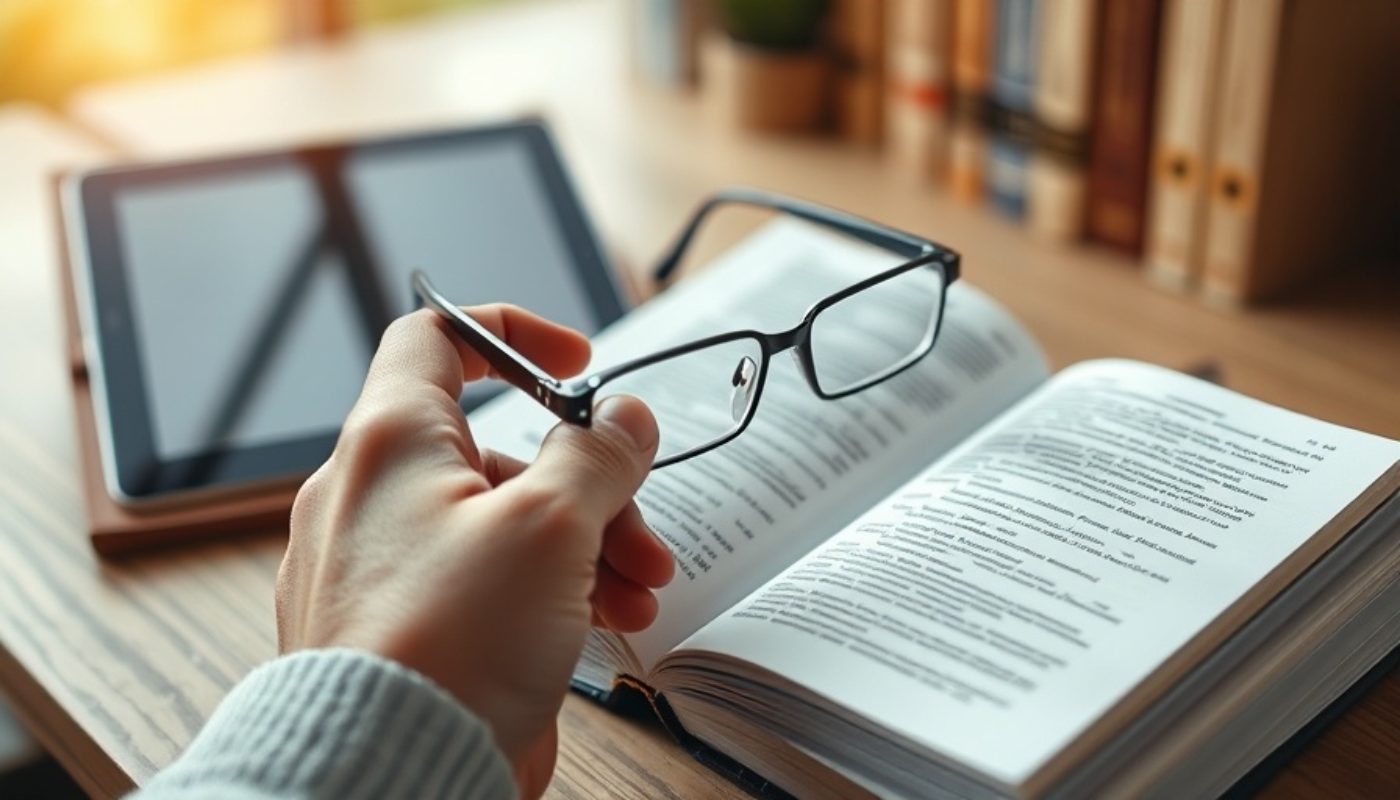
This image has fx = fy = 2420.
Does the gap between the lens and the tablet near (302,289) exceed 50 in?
no
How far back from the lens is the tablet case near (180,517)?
90.8 cm
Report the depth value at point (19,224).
117.8 cm
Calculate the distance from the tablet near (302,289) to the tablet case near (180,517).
13.6 cm
